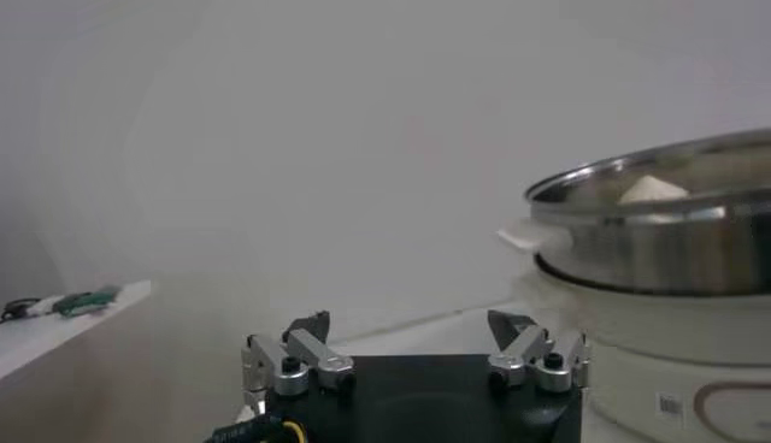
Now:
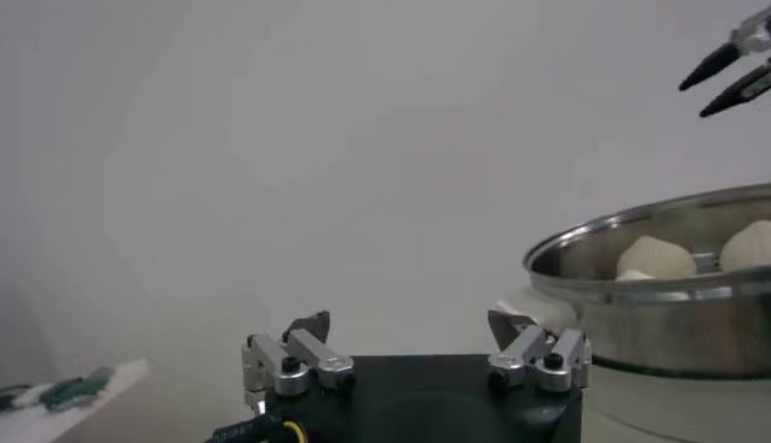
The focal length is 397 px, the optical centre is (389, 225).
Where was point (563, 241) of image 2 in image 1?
[566, 180]
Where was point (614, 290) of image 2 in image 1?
[613, 213]
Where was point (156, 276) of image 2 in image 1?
[159, 202]
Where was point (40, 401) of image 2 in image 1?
[53, 310]
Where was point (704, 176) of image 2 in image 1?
[713, 127]
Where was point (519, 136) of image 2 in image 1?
[530, 76]
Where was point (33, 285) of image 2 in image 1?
[37, 205]
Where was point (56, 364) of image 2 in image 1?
[64, 282]
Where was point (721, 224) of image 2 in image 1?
[724, 169]
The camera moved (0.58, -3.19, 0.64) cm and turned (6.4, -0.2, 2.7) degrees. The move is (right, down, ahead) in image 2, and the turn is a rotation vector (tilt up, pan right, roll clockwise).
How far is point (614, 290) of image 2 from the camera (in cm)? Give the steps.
In image 1: (613, 213)
Lens distortion: small
With the camera's turn undone = (613, 213) rotated by (-6.4, 0.2, -2.7) degrees = (615, 247)
Shift in y = 247 - 290 = -43 px
Pixels from centre = 247 - 225 = 22 px
Depth = (focal length × move down - pixels from centre × move ahead) / shift = (397 × (-3.19) - 22 × 0.64) / (-43) = (-1266.43 - 14.08) / (-43) = -1280.51 / (-43) = 29.8 cm
